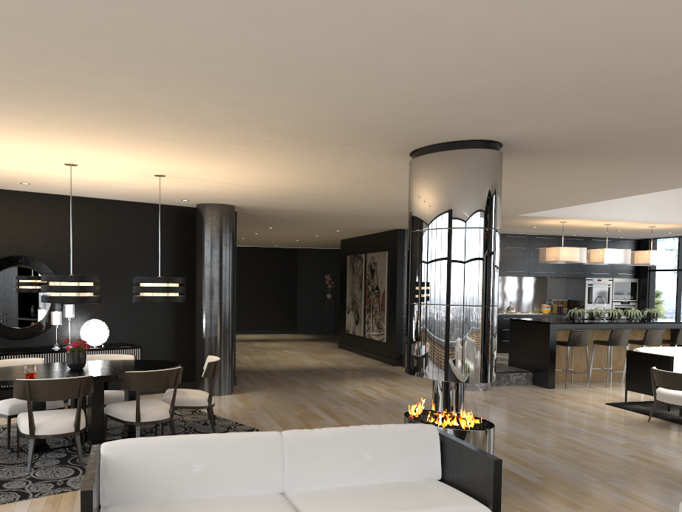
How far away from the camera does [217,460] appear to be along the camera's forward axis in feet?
11.2

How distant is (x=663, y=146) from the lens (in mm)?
5155

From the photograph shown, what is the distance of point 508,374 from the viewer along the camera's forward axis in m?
10.6

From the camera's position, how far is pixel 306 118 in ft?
14.6

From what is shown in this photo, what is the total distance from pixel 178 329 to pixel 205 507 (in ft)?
21.7

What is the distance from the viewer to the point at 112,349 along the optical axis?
27.3 ft

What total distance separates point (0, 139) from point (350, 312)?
431 inches

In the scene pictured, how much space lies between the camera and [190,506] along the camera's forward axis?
320 cm

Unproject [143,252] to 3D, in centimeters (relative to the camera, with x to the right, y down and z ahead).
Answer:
(-279, -5, 925)

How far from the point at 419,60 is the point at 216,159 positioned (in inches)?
120

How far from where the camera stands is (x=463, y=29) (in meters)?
2.90

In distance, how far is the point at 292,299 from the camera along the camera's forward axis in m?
20.7

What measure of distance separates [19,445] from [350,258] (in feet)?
33.4

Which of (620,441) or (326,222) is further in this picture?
(326,222)

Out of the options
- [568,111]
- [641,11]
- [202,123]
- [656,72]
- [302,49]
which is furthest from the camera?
[202,123]

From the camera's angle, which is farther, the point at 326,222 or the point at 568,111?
the point at 326,222

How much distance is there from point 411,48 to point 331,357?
37.7 feet

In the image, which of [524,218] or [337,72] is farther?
[524,218]

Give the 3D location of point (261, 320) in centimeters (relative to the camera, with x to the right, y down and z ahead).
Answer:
(-249, 203, 2039)

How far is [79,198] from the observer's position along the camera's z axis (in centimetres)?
871

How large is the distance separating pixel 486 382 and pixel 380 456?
1542mm

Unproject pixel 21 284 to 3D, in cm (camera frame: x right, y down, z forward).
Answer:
(-402, 37, 819)

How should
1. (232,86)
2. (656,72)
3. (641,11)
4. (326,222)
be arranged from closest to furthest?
(641,11)
(656,72)
(232,86)
(326,222)
